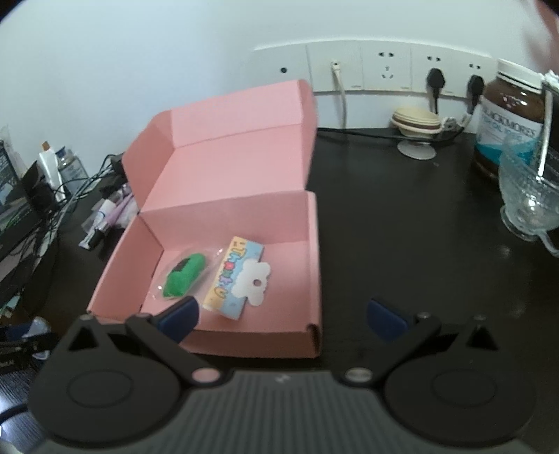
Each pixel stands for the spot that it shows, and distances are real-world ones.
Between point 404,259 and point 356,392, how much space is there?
0.621 feet

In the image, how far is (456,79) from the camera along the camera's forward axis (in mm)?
302

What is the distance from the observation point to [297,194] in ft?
0.677

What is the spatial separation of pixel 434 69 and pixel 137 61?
540 mm

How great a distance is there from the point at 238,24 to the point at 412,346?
46.7 cm

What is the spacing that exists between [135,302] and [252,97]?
0.249 metres

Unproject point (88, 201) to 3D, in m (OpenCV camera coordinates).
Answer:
(-0.399, -0.075, 0.422)

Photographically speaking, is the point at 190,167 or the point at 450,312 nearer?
the point at 450,312

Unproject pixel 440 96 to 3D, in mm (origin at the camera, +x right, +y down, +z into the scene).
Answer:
(277, -247, 338)

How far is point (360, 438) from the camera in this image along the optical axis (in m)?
0.035

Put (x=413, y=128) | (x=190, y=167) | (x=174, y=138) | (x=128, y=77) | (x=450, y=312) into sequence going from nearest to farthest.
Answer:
(x=450, y=312) → (x=190, y=167) → (x=174, y=138) → (x=413, y=128) → (x=128, y=77)

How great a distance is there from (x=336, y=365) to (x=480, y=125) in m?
0.337

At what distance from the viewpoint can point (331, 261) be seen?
0.741 feet

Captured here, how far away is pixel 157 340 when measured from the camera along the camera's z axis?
2.72 inches

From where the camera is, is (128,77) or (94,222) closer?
(94,222)

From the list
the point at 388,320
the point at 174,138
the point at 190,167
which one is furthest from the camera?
the point at 174,138

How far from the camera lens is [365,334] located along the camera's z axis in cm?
17.4

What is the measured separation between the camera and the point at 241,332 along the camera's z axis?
13.0cm

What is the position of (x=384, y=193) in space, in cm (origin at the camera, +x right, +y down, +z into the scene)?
(11.9, -5.0, 27.8)

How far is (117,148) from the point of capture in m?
0.508

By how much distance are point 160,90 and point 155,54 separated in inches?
3.04

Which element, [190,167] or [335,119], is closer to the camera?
[190,167]

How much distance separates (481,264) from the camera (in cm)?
18.8
